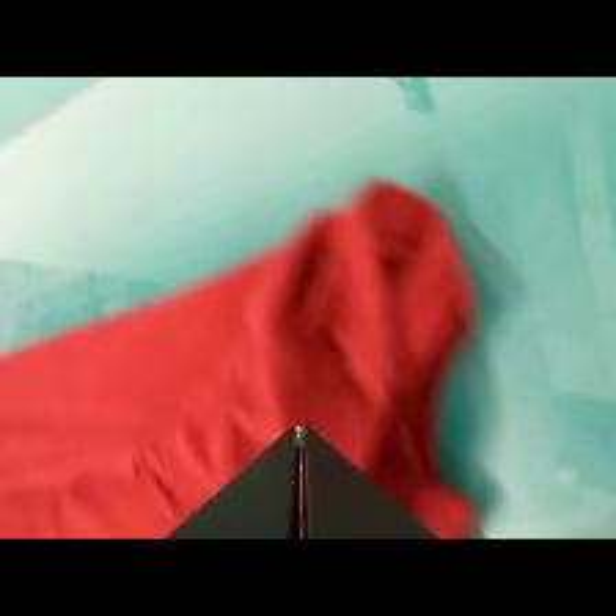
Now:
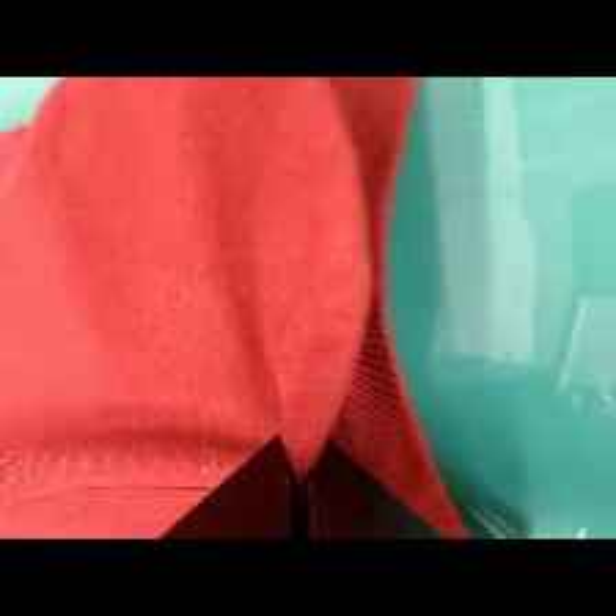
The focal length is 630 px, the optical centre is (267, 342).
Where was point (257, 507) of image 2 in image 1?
on the gripper
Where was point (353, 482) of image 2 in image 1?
on the gripper
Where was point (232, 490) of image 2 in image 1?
on the gripper
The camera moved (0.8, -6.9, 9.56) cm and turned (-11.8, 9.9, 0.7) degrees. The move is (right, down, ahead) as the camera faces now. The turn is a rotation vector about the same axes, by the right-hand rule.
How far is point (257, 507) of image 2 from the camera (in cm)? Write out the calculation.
Same point in image 1: it moves with the camera, so can't triangulate
Depth by eye ≈ 13.9 cm
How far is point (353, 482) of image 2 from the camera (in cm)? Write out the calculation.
Same point in image 1: it moves with the camera, so can't triangulate
Depth by eye ≈ 15.2 cm
